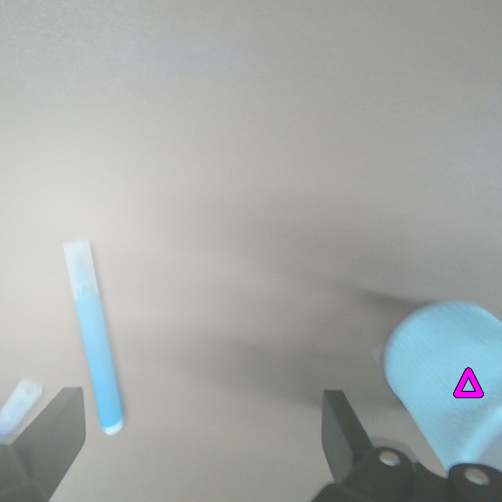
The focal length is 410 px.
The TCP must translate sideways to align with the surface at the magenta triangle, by 4.8 inches right.
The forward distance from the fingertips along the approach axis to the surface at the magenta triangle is 1.0 inches.
